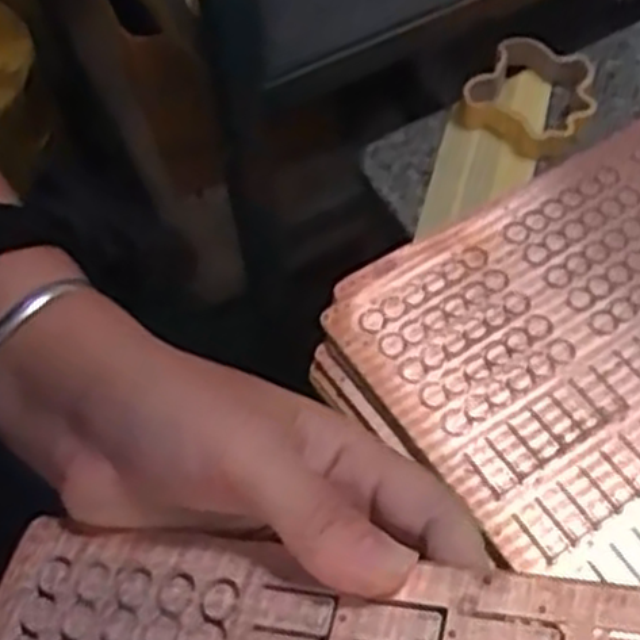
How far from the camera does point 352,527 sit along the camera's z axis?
0.276 metres

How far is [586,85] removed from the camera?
582mm

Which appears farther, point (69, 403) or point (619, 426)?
point (619, 426)

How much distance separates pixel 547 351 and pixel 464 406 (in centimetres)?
4.5

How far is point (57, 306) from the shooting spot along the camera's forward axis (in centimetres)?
34.3

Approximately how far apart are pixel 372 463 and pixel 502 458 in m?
0.121

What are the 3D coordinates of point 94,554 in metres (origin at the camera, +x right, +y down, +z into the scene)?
(-0.068, 0.070, 0.317)

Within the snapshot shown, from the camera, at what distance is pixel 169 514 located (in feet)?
1.014

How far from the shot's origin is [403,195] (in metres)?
0.573

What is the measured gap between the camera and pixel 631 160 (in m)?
0.474

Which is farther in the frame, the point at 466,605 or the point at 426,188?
the point at 426,188

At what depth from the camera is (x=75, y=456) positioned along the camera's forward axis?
1.040 ft

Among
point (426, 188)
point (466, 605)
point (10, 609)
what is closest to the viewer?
point (466, 605)

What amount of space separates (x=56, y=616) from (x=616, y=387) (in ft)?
0.768

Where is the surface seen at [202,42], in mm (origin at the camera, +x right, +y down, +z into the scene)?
(-58, -137, 496)

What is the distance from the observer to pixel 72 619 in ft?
1.008

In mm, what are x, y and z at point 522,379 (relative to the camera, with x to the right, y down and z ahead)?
(85, 25, 424)

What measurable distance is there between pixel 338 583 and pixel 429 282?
200 millimetres

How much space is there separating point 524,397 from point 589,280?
0.213ft

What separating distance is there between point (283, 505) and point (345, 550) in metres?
0.020

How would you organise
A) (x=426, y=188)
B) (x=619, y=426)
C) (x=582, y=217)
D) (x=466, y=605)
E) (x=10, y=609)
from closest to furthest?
1. (x=466, y=605)
2. (x=10, y=609)
3. (x=619, y=426)
4. (x=582, y=217)
5. (x=426, y=188)

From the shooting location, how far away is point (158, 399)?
0.297m
